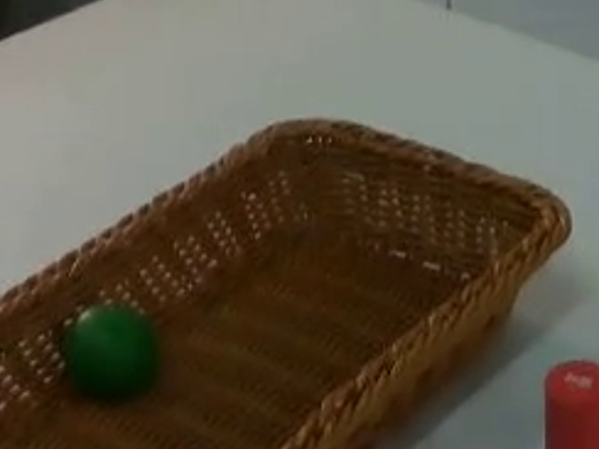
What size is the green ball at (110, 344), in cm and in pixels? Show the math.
Real size ≈ 4.5 cm
Edge pixels: (110, 305), (110, 401)
Apparent size = 401 − 305 = 96 px
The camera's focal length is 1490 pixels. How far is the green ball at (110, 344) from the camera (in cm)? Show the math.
Distance from the camera = focal length × real size / apparent size = 1490 × 4.5 / 96 = 69.8 cm
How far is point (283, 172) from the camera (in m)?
0.82
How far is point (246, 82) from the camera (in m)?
1.01
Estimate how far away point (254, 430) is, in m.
0.70
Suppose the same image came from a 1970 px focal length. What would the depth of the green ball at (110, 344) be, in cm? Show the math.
Distance from the camera = focal length × real size / apparent size = 1970 × 4.5 / 96 = 92.3 cm
